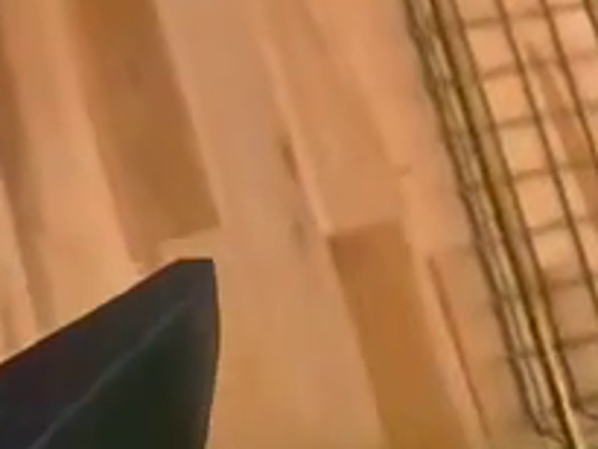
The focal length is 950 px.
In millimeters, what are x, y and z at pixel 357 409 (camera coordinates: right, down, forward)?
(28, 83, 440)

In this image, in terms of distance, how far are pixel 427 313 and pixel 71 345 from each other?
0.380 m

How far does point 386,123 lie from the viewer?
472 mm

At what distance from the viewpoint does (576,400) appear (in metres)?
0.452

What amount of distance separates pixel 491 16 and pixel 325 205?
0.457 ft

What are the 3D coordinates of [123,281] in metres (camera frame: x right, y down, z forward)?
(-0.077, 0.024, 0.439)

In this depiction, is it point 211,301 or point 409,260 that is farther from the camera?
point 409,260

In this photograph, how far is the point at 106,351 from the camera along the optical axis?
0.082 m

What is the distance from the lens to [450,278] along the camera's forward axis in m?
0.458

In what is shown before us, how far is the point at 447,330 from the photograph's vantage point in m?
0.453

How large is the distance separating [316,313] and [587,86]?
7.49 inches

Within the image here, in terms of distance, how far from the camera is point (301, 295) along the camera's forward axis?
0.448 meters

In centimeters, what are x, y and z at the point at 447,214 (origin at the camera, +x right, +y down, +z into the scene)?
(7.4, -0.6, 46.5)

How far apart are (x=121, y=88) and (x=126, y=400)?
39.1cm

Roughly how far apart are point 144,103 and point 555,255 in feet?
0.704

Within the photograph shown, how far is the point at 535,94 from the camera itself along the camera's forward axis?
0.485 metres

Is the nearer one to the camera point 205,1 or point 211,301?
point 211,301

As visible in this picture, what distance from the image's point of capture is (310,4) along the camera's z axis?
1.576ft

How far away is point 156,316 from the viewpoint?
9.0cm

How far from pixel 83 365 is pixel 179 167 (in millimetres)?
378
